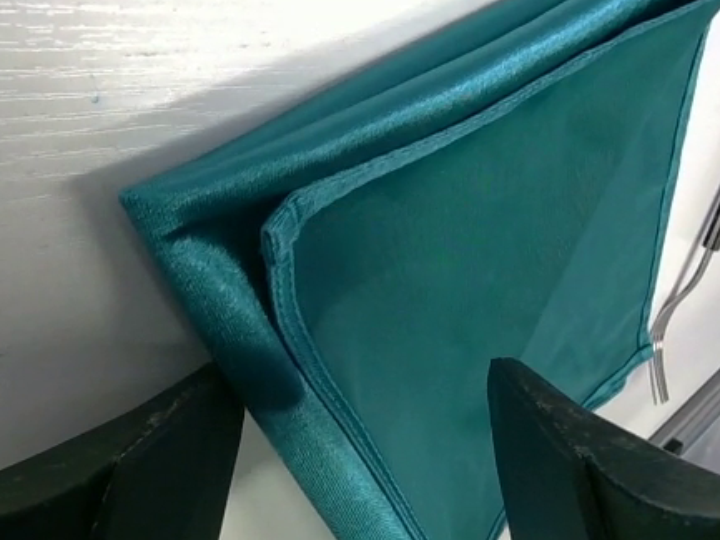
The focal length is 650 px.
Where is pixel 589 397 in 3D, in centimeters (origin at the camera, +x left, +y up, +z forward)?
(-11.8, -6.6, 32.6)

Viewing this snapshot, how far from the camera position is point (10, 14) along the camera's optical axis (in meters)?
0.095

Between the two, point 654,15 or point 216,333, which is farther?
point 654,15

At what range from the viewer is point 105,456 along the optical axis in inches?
3.49

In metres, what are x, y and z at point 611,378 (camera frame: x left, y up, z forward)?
(-0.135, -0.058, 0.341)

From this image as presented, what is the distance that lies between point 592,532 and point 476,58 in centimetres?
11.2

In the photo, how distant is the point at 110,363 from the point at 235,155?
4.8 cm

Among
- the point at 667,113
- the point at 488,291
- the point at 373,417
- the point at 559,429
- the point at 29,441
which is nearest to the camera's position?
the point at 559,429

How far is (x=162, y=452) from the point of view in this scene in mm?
100

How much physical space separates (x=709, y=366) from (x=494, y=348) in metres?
0.453

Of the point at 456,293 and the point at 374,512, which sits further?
the point at 456,293

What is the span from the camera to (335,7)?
0.437 feet

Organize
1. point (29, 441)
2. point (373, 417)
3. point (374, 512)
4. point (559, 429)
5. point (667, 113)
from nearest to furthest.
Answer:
point (559, 429), point (29, 441), point (374, 512), point (373, 417), point (667, 113)

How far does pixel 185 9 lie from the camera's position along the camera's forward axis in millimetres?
112

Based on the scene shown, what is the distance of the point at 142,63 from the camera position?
4.35 inches

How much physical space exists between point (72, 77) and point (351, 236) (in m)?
0.067

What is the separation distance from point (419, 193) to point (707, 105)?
0.213 metres

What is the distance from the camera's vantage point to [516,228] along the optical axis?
0.678ft

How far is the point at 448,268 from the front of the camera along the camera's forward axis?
0.614 ft

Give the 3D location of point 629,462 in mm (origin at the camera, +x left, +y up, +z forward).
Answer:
(-35, -25, 81)

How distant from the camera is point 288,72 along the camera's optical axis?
13.2cm

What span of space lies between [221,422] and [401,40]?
0.093 meters

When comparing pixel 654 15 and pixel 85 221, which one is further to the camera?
pixel 654 15
